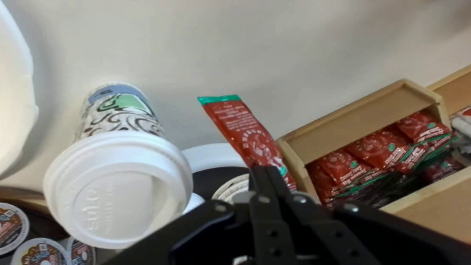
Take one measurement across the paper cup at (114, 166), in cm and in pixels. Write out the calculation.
Actual size ≈ 8.1 cm
Edge pixels: (49, 210), (163, 135)
Size in pixels = √((163 − 49)² + (210 − 135)²) = 136 px
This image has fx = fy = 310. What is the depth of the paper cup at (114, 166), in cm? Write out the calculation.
Distance = focal length × actual size ÷ size in pixels = 310 × 8.1 ÷ 136 = 18.5 cm
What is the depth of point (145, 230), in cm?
20.7
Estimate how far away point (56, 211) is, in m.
0.187
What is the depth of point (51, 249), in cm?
27.1
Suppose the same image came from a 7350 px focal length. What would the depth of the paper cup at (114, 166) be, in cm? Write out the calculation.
Distance = focal length × actual size ÷ size in pixels = 7350 × 8.1 ÷ 136 = 437.8 cm
